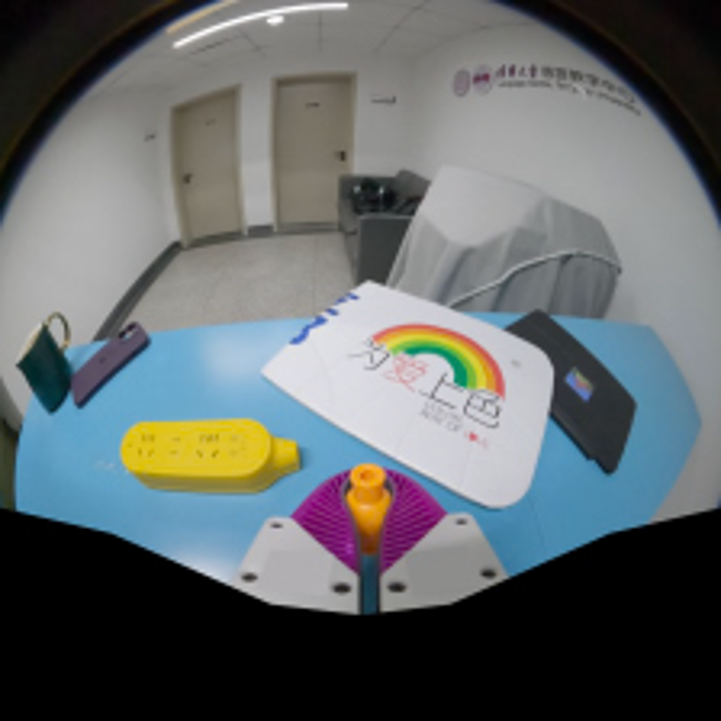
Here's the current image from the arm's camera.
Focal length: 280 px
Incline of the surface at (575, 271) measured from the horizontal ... 79 degrees
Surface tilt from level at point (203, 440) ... 1 degree
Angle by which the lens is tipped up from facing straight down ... 45 degrees
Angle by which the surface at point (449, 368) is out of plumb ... 86 degrees
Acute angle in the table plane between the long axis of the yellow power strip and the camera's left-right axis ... 10 degrees
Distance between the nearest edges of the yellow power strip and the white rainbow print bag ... 4.7 cm
